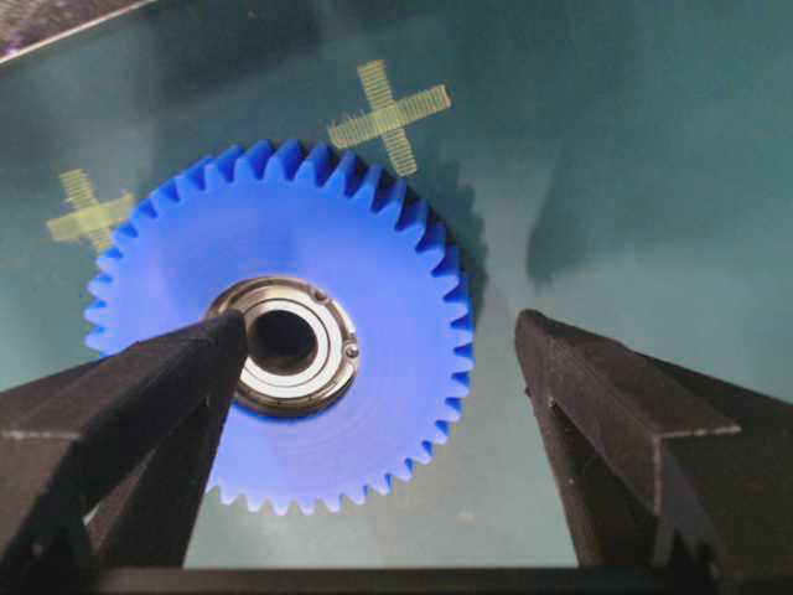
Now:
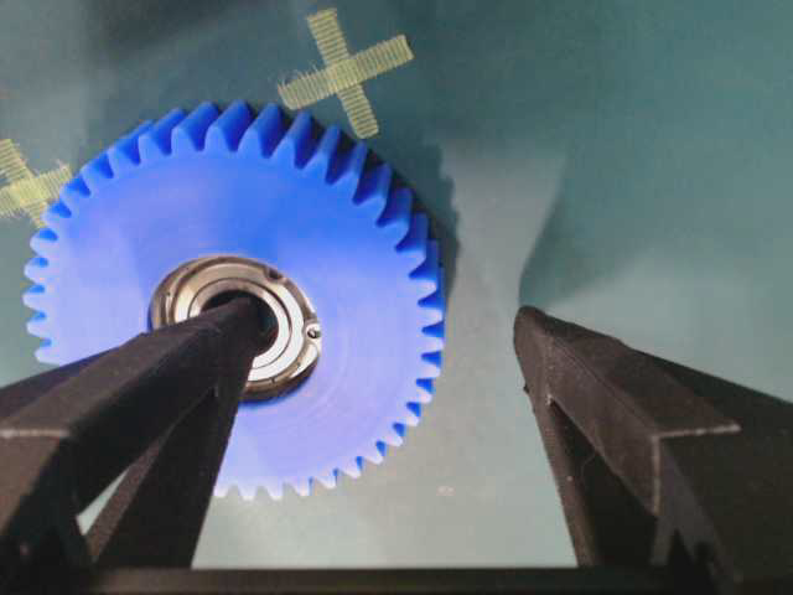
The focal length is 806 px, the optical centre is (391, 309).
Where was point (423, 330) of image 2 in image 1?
[453, 350]
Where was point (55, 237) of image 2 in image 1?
[120, 255]
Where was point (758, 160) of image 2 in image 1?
[762, 204]
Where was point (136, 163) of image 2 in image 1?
[200, 189]
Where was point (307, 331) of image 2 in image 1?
[345, 350]
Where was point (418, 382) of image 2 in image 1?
[447, 401]
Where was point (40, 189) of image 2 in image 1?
[103, 216]
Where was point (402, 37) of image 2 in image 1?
[442, 87]
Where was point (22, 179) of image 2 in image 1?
[89, 206]
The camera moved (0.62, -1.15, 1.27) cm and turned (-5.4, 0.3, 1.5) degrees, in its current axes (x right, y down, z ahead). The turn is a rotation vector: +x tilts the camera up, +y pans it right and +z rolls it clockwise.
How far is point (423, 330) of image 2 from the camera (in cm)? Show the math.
In image 1: (453, 350)
Lens distortion: small
Corrected for the turn = (453, 350) rotated by (5.4, -0.3, -1.5) degrees = (449, 272)
Disparity in y = 272 - 330 = -58 px
Pixels from centre = 272 - 309 = -37 px
Depth = (focal length * move down - pixels from centre * move ahead) / disparity = (806 * (-1.15) - (-37) * 1.27) / (-58) = (-926.9 - (-46.99)) / (-58) = -879.91 / (-58) = 15.2 cm
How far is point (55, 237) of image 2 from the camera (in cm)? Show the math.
In image 1: (120, 255)
Lens distortion: small
Corrected for the turn = (120, 255) rotated by (5.4, -0.3, -1.5) degrees = (110, 185)
Disparity in x = 110 - 55 = 55 px
Pixels from centre = 110 - 391 = -281 px
Depth = (focal length * move right - pixels from centre * move ahead) / disparity = (806 * 0.62 - (-281) * 1.27) / 55 = (499.72 - (-356.87)) / 55 = 856.59 / 55 = 15.6 cm
